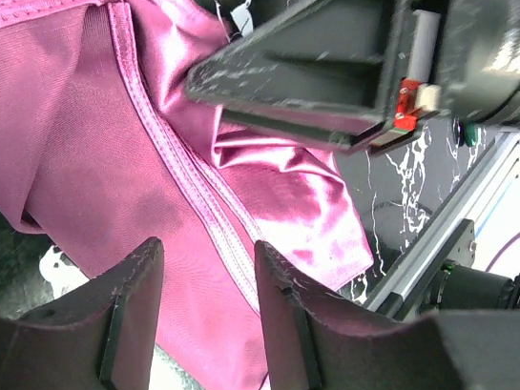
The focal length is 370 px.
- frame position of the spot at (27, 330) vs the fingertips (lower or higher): lower
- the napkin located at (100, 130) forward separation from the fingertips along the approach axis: 30 mm
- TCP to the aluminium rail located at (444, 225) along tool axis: 170 mm
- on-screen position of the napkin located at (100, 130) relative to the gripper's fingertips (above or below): above
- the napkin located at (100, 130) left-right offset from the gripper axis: left: 42 mm
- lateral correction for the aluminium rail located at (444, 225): right
